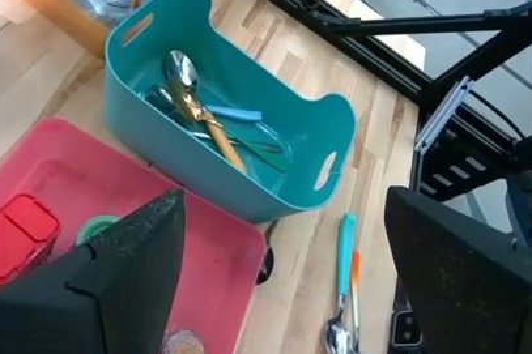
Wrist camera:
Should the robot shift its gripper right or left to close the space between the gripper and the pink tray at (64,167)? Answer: left
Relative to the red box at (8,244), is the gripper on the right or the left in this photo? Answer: right
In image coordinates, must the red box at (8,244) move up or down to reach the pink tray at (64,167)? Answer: up
